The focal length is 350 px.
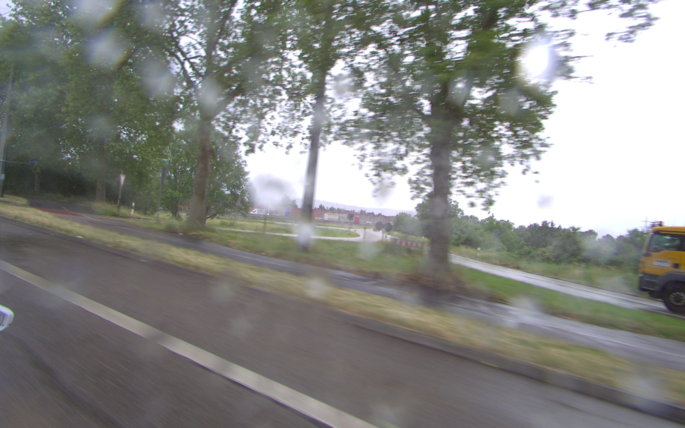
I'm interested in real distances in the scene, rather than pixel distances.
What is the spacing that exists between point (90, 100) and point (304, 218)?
35.2 feet

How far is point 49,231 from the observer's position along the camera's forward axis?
35.8 feet

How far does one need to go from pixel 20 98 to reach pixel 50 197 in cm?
1197

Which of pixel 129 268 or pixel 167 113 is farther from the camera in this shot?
pixel 167 113

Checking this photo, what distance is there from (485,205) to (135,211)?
3011cm

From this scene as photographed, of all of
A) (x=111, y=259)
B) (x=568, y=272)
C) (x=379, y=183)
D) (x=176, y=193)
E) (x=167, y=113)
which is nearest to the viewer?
(x=111, y=259)

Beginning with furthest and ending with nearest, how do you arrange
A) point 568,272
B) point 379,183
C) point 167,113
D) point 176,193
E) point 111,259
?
point 176,193, point 568,272, point 167,113, point 379,183, point 111,259

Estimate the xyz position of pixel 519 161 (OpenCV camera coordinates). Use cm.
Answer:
(663, -228, 1333)

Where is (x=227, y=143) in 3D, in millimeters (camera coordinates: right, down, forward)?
(-6025, -3982, 18221)

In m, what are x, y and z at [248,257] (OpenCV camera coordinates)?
(-2.95, 1.01, 10.89)

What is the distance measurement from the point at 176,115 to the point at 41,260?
36.9 ft

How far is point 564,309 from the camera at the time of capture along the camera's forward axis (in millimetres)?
8418

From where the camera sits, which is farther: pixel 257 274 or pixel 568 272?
pixel 568 272

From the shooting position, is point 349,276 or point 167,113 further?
point 167,113

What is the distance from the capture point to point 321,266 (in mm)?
11522

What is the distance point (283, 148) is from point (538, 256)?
25.0 meters

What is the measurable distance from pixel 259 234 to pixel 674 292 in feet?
63.1

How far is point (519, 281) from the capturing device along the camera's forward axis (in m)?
14.7

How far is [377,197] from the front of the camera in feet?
47.7

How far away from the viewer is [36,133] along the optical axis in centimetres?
2633

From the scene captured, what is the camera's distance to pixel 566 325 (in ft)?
23.9

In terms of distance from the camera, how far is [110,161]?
2918cm

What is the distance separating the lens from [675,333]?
793 centimetres
